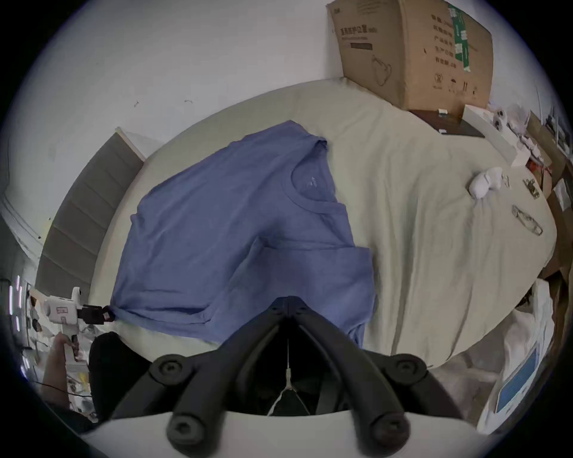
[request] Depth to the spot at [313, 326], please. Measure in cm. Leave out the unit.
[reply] 7.2
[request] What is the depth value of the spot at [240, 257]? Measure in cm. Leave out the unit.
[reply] 25.1
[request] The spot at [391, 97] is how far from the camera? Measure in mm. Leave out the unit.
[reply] 398
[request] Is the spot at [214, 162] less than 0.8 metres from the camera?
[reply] Yes
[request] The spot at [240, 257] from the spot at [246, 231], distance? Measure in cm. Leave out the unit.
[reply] 4.5
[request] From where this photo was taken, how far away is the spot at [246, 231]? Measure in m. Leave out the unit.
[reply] 0.273
